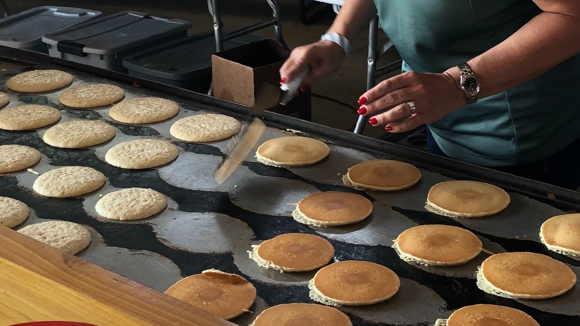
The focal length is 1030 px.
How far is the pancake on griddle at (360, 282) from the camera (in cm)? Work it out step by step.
Edge pixels: (312, 279), (400, 286)
True span ≈ 12.3 cm
Apparent span = sqrt((400 - 312)^2 + (286 - 279)^2) = 88 px
Distance = focal length * true span / apparent span = 1030 * 12.3 / 88 = 144.0 cm
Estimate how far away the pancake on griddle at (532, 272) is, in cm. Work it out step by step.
Edge pixels: (477, 271), (576, 279)
True span ≈ 13.6 cm
Apparent span = sqrt((576 - 477)^2 + (279 - 271)^2) = 99 px
Distance = focal length * true span / apparent span = 1030 * 13.6 / 99 = 141.5 cm
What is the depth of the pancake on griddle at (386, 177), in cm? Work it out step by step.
Edge pixels: (346, 173), (420, 179)
True span ≈ 12.5 cm
Apparent span = sqrt((420 - 346)^2 + (179 - 173)^2) = 74 px
Distance = focal length * true span / apparent span = 1030 * 12.5 / 74 = 174.0 cm
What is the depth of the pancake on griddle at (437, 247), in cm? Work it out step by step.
Edge pixels: (393, 244), (482, 245)
True span ≈ 13.1 cm
Apparent span = sqrt((482 - 393)^2 + (245 - 244)^2) = 89 px
Distance = focal length * true span / apparent span = 1030 * 13.1 / 89 = 151.6 cm
